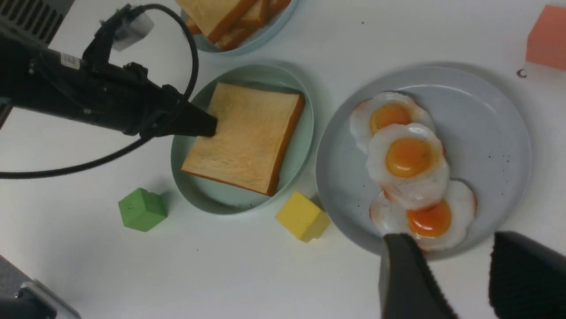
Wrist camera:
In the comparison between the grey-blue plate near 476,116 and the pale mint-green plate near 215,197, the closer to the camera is the grey-blue plate.
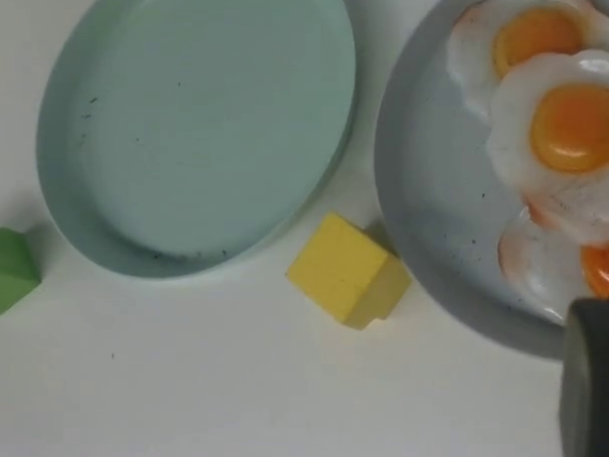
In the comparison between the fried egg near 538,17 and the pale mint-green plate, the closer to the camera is the fried egg.
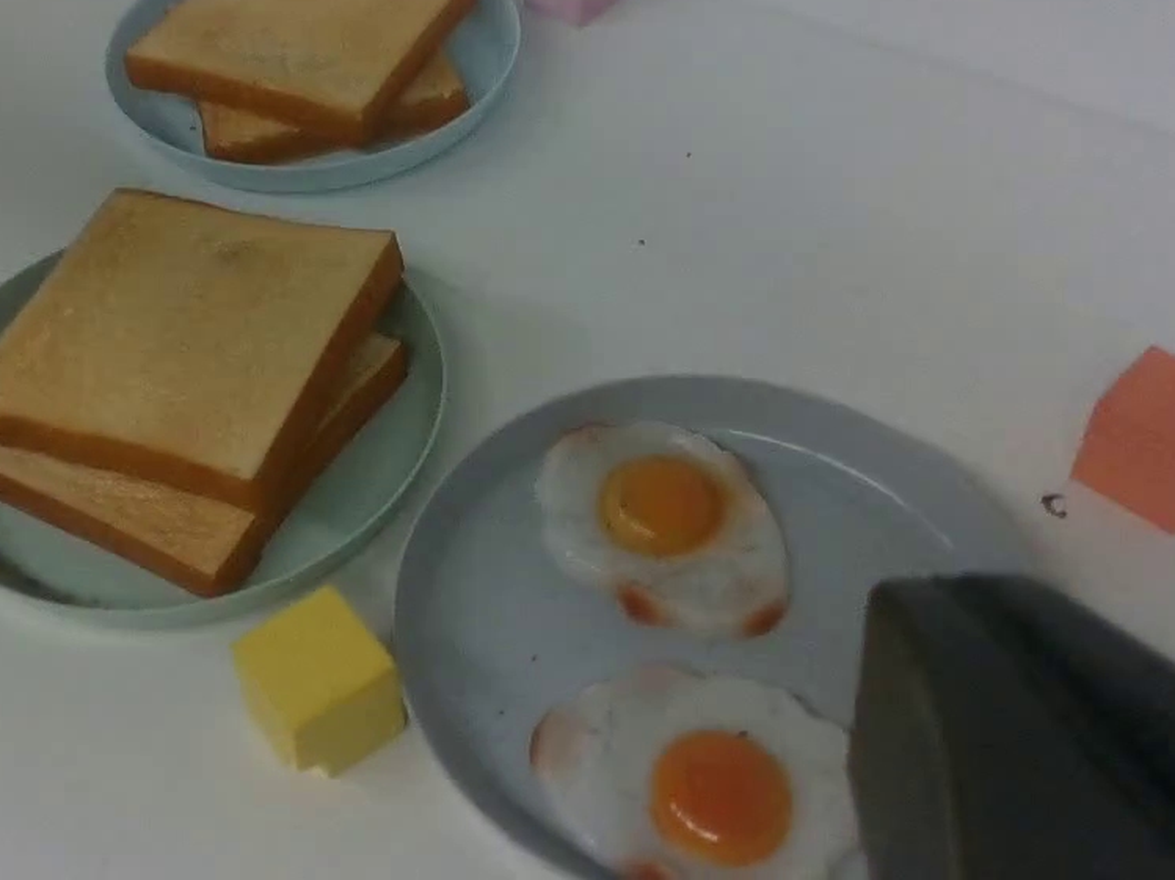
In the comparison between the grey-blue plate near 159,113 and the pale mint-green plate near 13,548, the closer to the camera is the pale mint-green plate.
